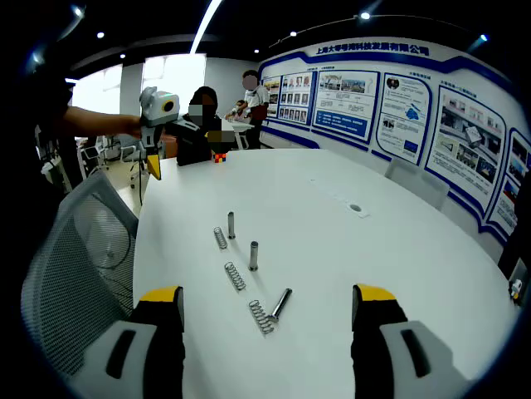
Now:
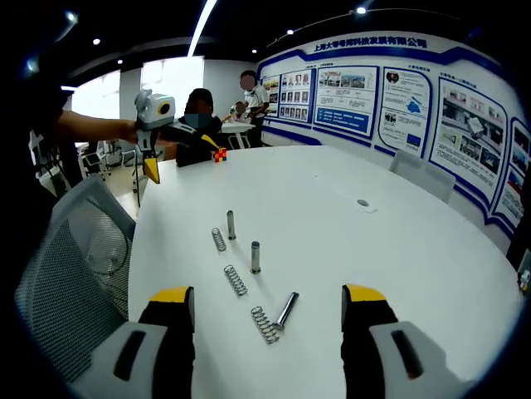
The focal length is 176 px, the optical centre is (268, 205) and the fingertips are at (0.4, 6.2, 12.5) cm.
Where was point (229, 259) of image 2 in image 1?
[229, 257]
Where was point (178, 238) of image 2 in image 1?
[181, 235]
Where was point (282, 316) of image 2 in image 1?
[276, 309]
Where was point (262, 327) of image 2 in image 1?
[259, 319]
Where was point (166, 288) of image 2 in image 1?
[156, 288]
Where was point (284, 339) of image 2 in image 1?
[278, 330]
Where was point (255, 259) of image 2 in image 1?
[254, 258]
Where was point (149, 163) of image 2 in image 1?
[152, 159]
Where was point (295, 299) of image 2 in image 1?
[289, 294]
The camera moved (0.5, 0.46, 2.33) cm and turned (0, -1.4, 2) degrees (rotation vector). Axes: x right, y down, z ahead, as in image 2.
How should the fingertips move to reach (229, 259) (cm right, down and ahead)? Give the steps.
Same point in image 1: (229, 257)
Lens distortion: small
With the camera's turn undone = (229, 257) rotated by (0, 1.4, -2) degrees = (235, 258)
Disparity in x = 235 - 229 = 6 px, too small to triangulate
Depth ≈ 27.6 cm
Right of the camera ≈ -6.5 cm
Down from the camera ≈ 8.9 cm
Offset = (right, down, depth) - fingertips = (-6.5, 8.9, 27.6) - (0.4, 6.2, 12.5) = (-6.9, 2.7, 15.1) cm
If I closed now, would that point be between the fingertips? no
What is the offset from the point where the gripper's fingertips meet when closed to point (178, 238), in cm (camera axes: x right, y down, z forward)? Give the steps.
Same point in image 1: (181, 235)
Lens distortion: too large to triangulate
Depth ≈ 30.7 cm
Right of the camera ≈ -17.5 cm
Down from the camera ≈ 6.3 cm
Offset = (right, down, depth) - fingertips = (-17.5, 6.3, 30.7) - (0.4, 6.2, 12.5) = (-17.9, 0.1, 18.2) cm
If I closed now, would that point be between the fingertips? no
